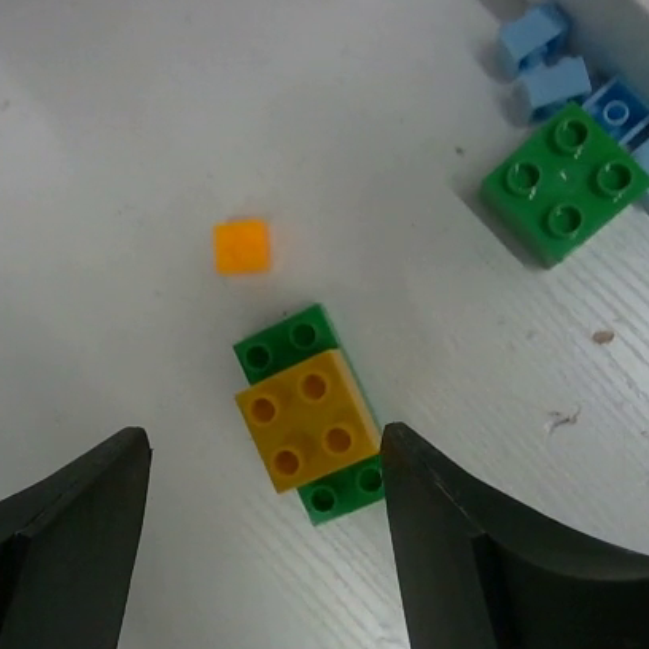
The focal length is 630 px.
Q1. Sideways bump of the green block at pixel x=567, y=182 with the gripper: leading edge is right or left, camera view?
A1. right

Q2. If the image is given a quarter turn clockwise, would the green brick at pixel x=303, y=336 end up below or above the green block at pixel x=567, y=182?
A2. above

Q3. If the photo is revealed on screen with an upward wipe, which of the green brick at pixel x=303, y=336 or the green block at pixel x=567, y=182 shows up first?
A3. the green brick

